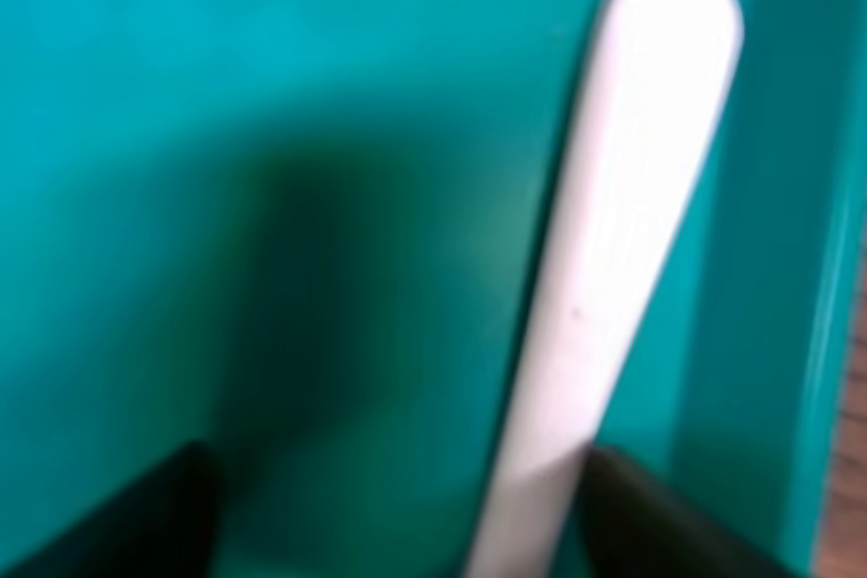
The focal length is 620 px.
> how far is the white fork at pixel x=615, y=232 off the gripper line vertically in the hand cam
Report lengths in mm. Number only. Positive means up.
33
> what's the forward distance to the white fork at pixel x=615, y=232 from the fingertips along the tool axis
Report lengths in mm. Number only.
19
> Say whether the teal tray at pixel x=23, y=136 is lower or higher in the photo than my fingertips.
higher
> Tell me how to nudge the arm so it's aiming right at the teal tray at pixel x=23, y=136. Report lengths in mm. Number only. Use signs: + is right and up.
-63, 45
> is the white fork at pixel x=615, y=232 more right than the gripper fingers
yes
